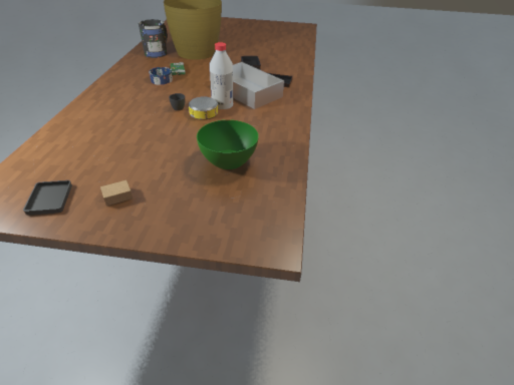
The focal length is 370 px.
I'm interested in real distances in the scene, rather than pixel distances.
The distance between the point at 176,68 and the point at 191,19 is 17.8 cm.
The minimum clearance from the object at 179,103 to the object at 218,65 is 8.0 cm.
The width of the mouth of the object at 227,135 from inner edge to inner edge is 14.5 cm.
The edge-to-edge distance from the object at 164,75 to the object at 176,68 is 1.4 cm.
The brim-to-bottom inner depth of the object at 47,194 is 1.0 cm.
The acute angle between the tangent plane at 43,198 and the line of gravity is 90 deg.
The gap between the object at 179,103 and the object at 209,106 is 1.8 cm.
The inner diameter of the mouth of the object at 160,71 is 6.9 cm.
